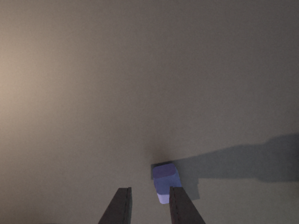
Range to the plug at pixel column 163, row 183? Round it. 12cm
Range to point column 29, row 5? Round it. 9cm
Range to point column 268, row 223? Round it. 16cm
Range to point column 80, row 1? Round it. 9cm
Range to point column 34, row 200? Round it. 14cm
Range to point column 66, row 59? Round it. 10cm
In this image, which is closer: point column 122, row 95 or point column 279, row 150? point column 122, row 95
